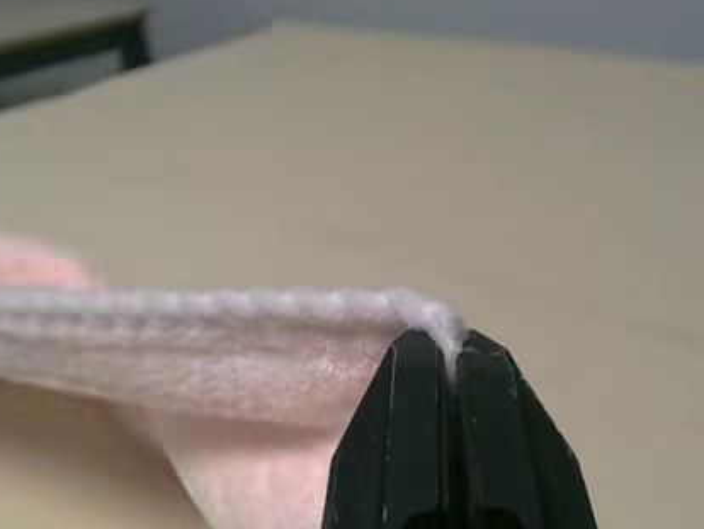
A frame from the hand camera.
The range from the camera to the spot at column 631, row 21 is 1091 mm.
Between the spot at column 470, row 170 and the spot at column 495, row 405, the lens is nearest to the spot at column 495, row 405.
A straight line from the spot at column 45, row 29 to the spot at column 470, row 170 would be 1059 mm long.
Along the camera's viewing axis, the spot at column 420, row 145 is 704 mm out.
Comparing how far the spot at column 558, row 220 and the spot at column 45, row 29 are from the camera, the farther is the spot at column 45, row 29.
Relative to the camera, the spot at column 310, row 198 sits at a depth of 590 mm.
